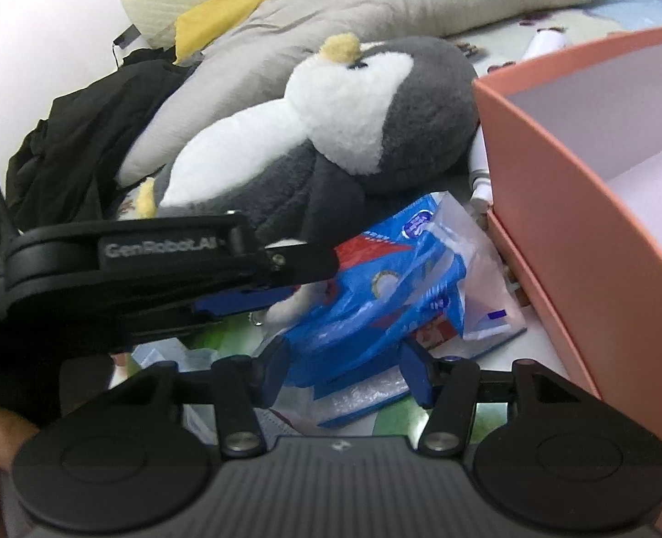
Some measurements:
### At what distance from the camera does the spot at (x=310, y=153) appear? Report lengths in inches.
8 inches or so.

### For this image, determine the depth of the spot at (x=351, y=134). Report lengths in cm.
I'd say 20 centimeters.

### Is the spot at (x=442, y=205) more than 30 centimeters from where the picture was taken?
No

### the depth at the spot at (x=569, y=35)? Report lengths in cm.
Approximately 29 centimeters.

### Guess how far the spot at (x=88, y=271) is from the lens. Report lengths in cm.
Looks like 7 centimeters.

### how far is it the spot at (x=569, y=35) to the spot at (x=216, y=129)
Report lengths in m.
Roughly 0.46 meters.

